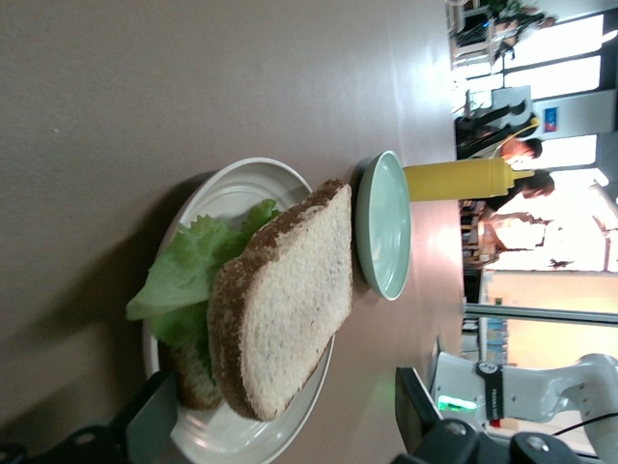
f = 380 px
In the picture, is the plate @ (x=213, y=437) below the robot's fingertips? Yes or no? Yes.
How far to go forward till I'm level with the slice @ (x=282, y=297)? Looking down the gripper's axis, the fingertips are behind the slice @ (x=282, y=297) by 31 mm.
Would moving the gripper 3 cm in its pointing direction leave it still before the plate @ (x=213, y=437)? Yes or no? yes
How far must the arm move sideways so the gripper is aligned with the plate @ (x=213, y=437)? In the left-right direction, the plate @ (x=213, y=437) is displaced from the claw by 48 mm to the left.
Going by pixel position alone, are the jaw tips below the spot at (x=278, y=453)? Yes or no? No.
